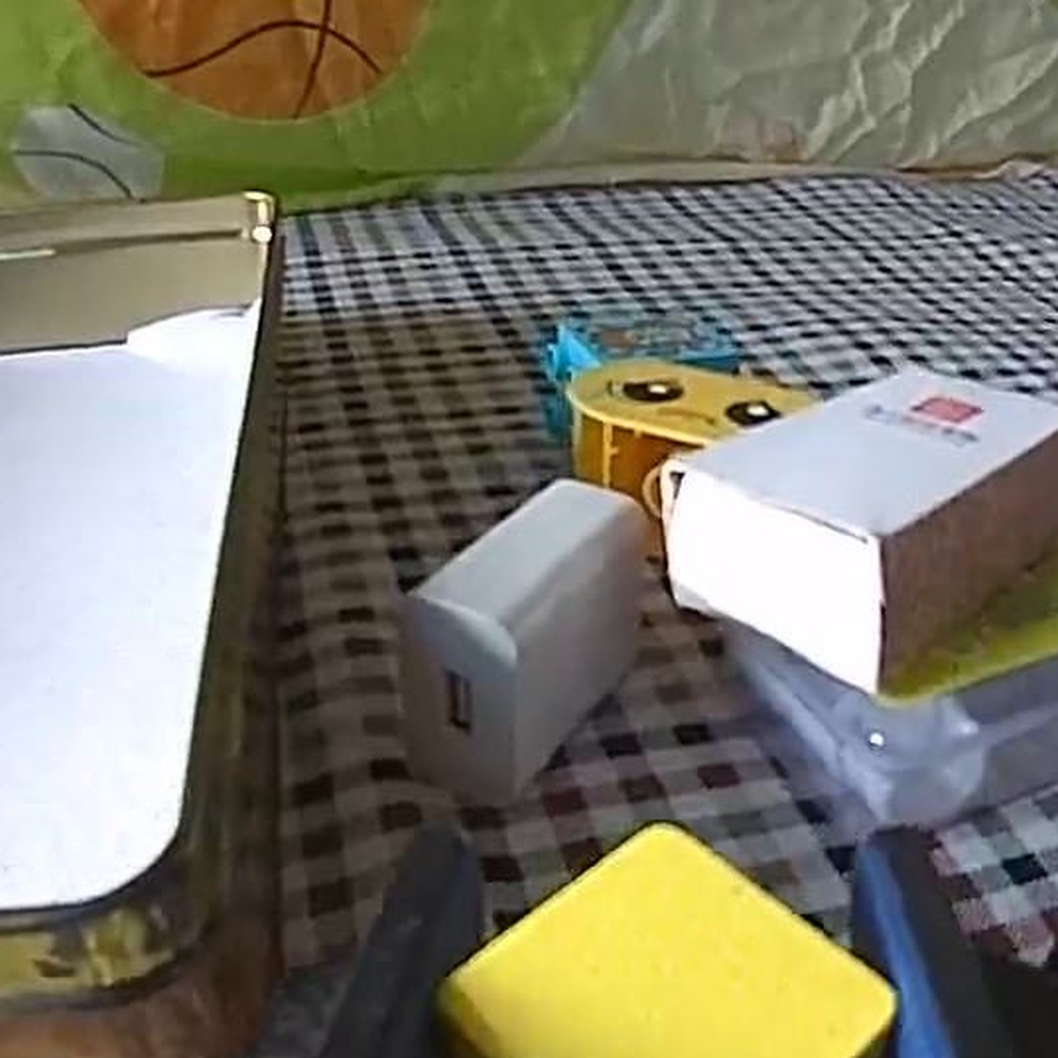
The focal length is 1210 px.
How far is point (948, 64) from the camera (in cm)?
57.0
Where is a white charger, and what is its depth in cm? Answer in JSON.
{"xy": [527, 621], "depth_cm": 17.8}
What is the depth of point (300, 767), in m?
0.195
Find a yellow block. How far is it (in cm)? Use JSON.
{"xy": [670, 1049], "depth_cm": 9.0}
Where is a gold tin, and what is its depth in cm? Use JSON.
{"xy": [123, 978], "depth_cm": 10.3}
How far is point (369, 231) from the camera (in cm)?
47.4
